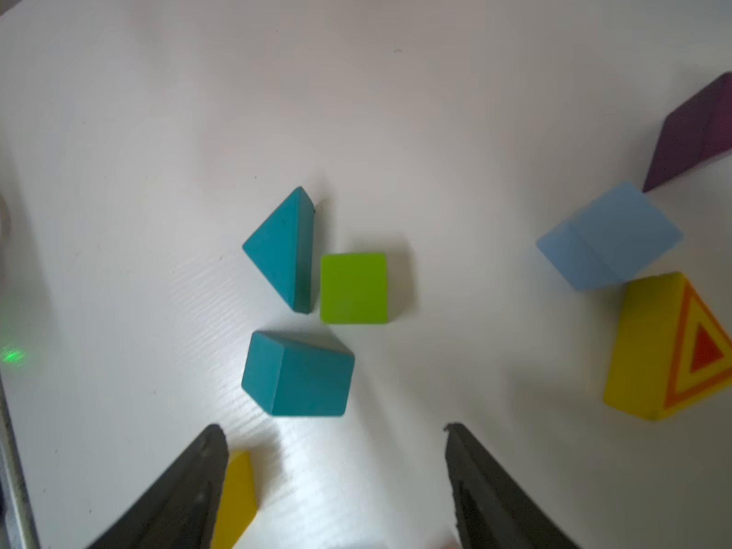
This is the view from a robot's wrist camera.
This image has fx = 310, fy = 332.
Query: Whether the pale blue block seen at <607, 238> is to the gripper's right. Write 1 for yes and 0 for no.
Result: 1
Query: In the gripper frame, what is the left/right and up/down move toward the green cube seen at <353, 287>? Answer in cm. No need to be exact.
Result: You point straight at the green cube seen at <353, 287> after moving 1cm right and 2cm up.
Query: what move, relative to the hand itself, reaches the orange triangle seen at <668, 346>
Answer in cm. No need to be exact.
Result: For the tool tip to get to the orange triangle seen at <668, 346>, move it 13cm right, 1cm up and 3cm forward.
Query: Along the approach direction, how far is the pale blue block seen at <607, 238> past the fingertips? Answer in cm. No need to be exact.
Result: The along-axis distance from the fingertips to the pale blue block seen at <607, 238> works out to 6cm.
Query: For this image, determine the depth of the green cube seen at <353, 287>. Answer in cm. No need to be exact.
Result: By my estimate, the green cube seen at <353, 287> is 14cm from the camera.
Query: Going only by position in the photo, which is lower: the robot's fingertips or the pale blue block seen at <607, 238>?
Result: In the photo, the robot's fingertips appear lower than the pale blue block seen at <607, 238>.
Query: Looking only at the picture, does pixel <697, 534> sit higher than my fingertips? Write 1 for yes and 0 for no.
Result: 0.
